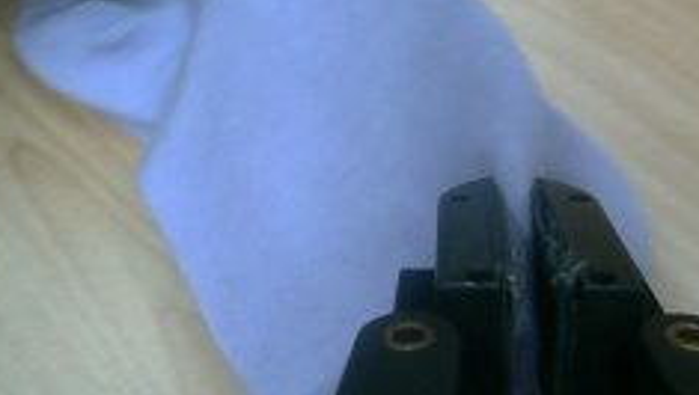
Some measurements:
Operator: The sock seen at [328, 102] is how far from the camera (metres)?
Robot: 0.149 m
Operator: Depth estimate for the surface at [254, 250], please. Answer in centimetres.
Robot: 13.7 cm
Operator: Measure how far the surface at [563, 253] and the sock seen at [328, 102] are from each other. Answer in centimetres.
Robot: 8.0 cm
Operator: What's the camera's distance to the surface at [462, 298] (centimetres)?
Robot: 7.6 cm
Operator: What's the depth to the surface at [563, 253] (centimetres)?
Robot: 8.2 cm
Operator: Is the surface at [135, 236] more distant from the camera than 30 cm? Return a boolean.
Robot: false
